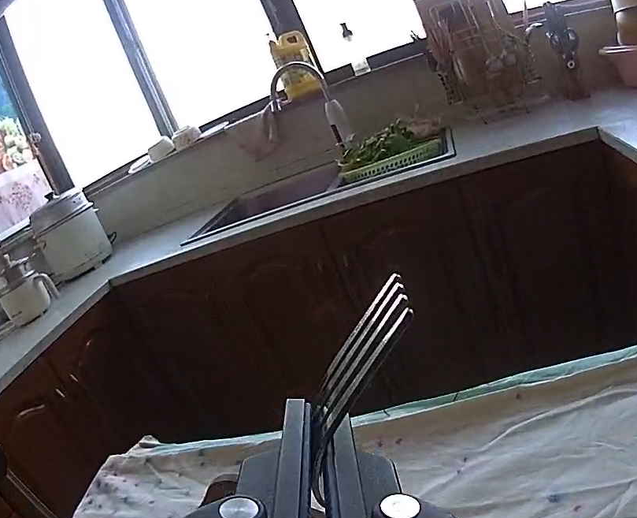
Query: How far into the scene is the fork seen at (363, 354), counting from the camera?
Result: 0.11 m
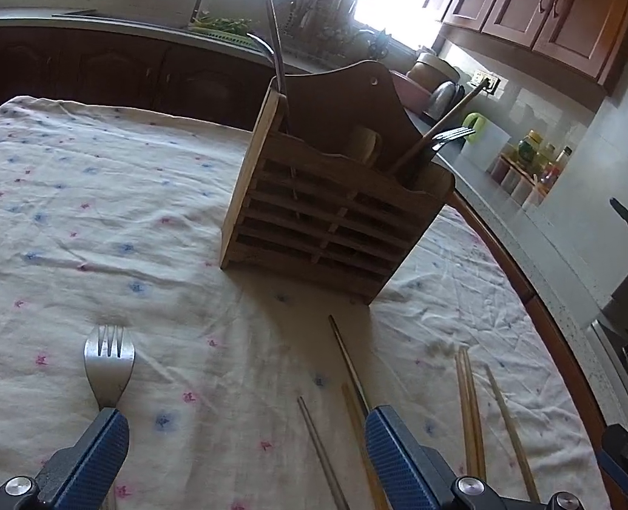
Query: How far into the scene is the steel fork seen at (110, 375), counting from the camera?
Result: 0.16 m
